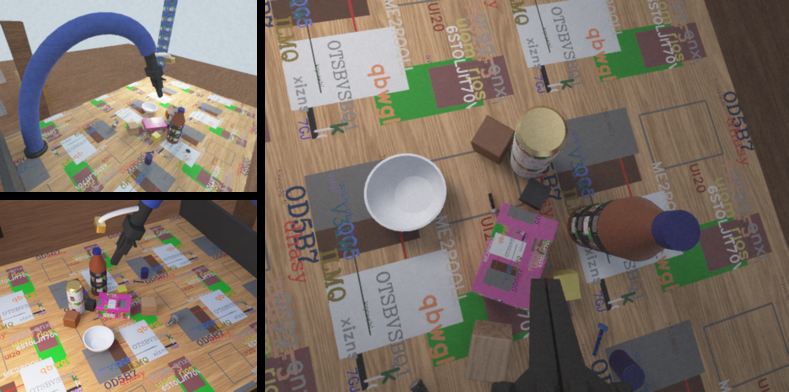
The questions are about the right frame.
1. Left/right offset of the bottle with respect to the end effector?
Right 8.1 cm
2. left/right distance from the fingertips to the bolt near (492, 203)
Left 5.5 cm
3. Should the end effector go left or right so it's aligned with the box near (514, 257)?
Left
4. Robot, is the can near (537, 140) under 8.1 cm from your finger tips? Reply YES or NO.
NO
